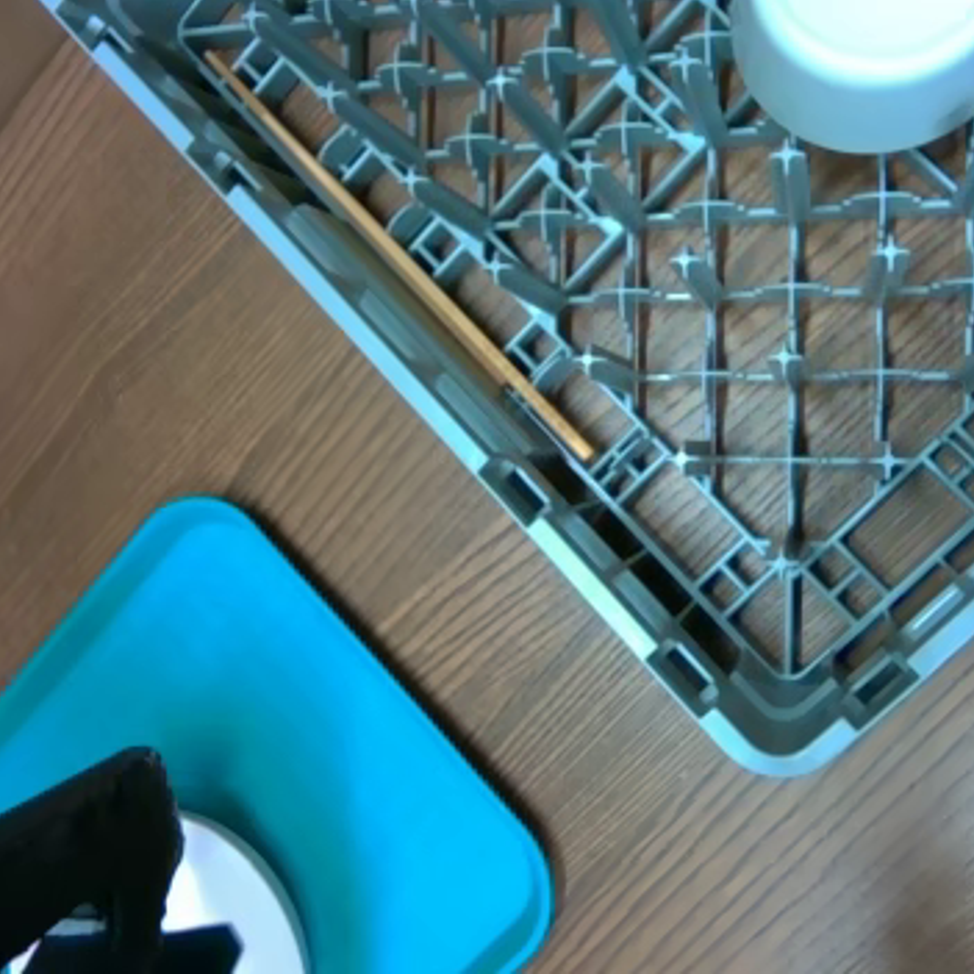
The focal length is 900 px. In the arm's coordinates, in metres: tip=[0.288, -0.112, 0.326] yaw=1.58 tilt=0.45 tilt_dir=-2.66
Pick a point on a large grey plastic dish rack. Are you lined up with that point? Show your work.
Large grey plastic dish rack: pixel (792, 672)
Spot straight below the gripper: (761, 528)
Error right in the picture ≈ 0.014 m
Error up in the picture ≈ -0.063 m
Picture right, in the arm's axes = (cos(yaw), sin(yaw)) = (cos(1.58), sin(1.58)) = (-0.009, 1.000)
Picture up, in the arm's axes = (-sin(yaw), cos(yaw)) = (-1.000, -0.009)
Move = error right · picture right + error up · picture up = 0.014 · (-0.009, 1.000) + (-0.063) · (-1.000, -0.009) = (0.063, 0.015) m
New position = tip + move = (0.288, -0.112) + (0.063, 0.015) = (0.351, -0.097) m
Distance to move = √(0.063² + 0.015²) = 0.065 m
Lined up (within 0.02 m)? 0.065 ≥ 0.02, so no
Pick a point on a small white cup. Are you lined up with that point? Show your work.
Small white cup: pixel (872, 54)
Spot straight below the gripper: (761, 528)
Error right in the picture ≈ 0.043 m
Error up in the picture ≈ 0.175 m
Picture right, in the arm's axes = (cos(yaw), sin(yaw)) = (cos(1.58), sin(1.58)) = (-0.009, 1.000)
Picture up, in the arm's axes = (-sin(yaw), cos(yaw)) = (-1.000, -0.009)
Move = error right · picture right + error up · picture up = 0.043 · (-0.009, 1.000) + 0.175 · (-1.000, -0.009) = (-0.175, 0.041) m
New position = tip + move = (0.288, -0.112) + (-0.175, 0.041) = (0.113, -0.071) m
Distance to move = √((-0.175)² + 0.041²) = 0.180 m
Lined up (within 0.02 m)? 0.180 ≥ 0.02, so no
